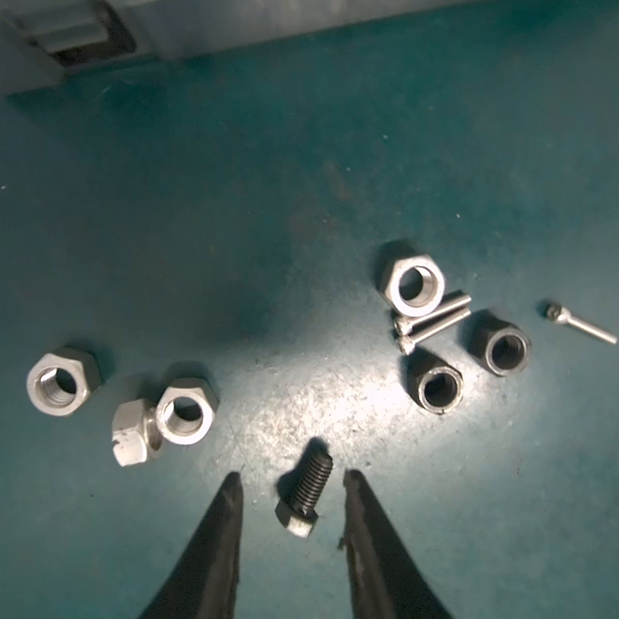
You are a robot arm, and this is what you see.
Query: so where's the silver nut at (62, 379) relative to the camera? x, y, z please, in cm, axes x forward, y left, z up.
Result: (15.3, 10.1, -3.3)
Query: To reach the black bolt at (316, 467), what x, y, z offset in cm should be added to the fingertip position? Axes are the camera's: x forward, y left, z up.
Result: (6.2, -1.2, -2.0)
